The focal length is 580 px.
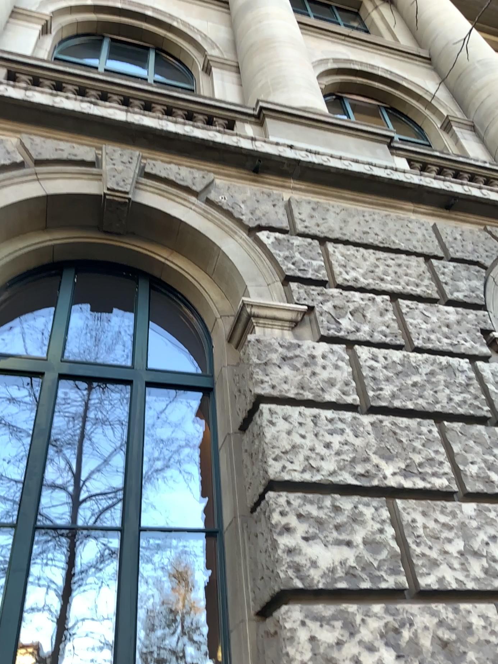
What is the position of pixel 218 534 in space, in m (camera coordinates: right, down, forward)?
(-0.18, 1.16, 3.31)

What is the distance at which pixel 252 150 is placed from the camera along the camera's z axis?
15.4 feet

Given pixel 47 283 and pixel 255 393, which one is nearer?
pixel 255 393

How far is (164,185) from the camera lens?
4.30 metres

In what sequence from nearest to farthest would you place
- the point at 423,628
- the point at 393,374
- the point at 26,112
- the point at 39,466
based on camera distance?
1. the point at 423,628
2. the point at 39,466
3. the point at 393,374
4. the point at 26,112

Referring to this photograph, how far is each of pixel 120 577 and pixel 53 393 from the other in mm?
1155

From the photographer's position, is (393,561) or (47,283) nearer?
(393,561)

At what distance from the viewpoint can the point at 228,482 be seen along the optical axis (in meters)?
3.34

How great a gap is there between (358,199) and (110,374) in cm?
255

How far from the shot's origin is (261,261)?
159 inches

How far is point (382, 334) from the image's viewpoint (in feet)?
12.4

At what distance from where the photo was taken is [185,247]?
13.8 ft

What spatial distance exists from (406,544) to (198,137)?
338 cm

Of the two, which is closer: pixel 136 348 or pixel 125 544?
pixel 125 544

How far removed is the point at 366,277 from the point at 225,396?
53.8 inches

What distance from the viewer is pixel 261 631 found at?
8.70 feet

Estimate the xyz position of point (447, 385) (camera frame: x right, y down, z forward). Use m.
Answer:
(1.24, 0.33, 3.60)

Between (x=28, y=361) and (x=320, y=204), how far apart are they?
2.52 meters

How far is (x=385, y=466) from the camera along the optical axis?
121 inches

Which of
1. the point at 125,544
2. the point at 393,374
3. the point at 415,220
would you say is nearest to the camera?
the point at 125,544

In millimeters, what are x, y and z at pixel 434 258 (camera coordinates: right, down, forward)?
(1460, -579, 4545)

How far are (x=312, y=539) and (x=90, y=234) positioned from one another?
8.45 ft

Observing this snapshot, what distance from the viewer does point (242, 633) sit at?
2.78 meters
